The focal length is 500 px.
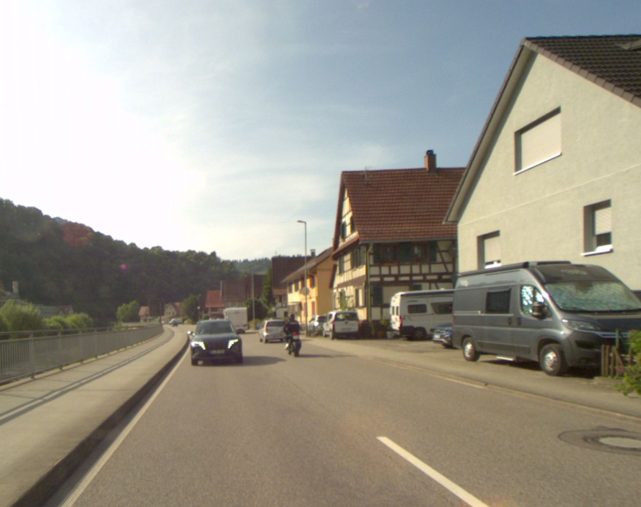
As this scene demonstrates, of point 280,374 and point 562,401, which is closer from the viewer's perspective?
point 562,401

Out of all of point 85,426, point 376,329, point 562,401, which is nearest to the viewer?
point 85,426

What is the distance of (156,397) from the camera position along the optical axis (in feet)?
34.0

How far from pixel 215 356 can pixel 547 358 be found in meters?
9.67

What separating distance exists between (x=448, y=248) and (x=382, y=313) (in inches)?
212

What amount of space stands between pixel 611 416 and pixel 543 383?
3.32 metres

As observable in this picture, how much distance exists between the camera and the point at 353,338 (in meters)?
32.0

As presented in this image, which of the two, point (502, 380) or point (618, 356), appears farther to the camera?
point (502, 380)

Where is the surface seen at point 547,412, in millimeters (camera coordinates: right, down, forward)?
(3546, 2622, 8838)

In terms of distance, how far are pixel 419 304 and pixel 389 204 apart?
8.34 metres

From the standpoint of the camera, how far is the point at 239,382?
12924 millimetres

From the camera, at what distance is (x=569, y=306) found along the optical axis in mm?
11644

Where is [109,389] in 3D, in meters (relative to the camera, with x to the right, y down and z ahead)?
(-4.76, 3.03, 10.28)

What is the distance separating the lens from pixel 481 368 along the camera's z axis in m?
14.1

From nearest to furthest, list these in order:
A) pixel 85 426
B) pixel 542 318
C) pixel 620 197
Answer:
1. pixel 85 426
2. pixel 542 318
3. pixel 620 197

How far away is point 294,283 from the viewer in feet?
182

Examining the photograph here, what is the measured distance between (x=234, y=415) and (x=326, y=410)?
1.67 metres

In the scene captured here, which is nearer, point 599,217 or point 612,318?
point 612,318

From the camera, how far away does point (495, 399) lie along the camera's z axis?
1021 cm

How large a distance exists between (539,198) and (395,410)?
9816 mm

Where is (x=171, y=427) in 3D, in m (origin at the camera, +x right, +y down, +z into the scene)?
(-2.37, 2.75, 7.34)

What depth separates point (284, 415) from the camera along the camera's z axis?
8442mm

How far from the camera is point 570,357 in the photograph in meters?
11.0
